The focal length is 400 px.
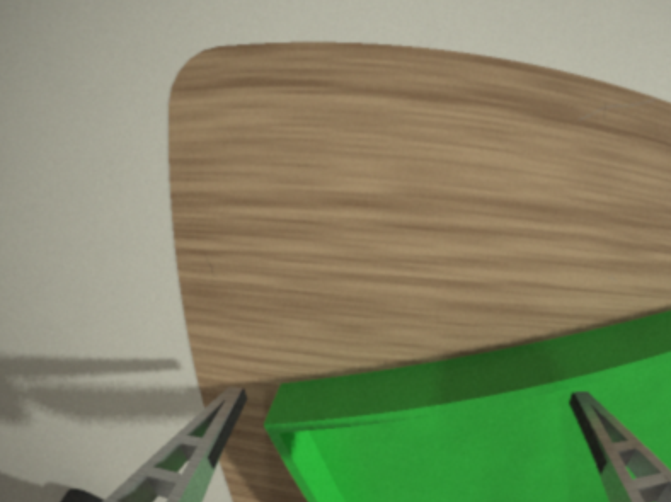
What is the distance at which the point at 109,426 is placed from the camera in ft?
0.57

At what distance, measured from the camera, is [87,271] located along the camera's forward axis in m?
0.14

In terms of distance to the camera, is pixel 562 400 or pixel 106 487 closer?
pixel 562 400

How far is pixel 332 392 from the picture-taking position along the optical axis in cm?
12.8

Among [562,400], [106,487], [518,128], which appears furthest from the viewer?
[106,487]

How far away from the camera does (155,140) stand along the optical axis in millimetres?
119

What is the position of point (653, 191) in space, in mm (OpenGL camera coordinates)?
(98, 21, -95)

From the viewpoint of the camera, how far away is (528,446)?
5.14 inches

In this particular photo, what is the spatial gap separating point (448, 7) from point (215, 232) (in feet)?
0.32

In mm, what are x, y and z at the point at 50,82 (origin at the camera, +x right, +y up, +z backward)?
(-113, 65, -119)

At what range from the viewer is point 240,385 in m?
0.14

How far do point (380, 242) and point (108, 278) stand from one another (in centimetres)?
10.7

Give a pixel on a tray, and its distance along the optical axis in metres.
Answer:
(525, 470), 0.135 metres

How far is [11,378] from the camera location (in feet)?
0.60

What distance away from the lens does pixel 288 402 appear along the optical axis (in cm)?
12.9

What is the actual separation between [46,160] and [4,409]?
7.93 inches

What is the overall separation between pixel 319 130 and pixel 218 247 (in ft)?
0.16
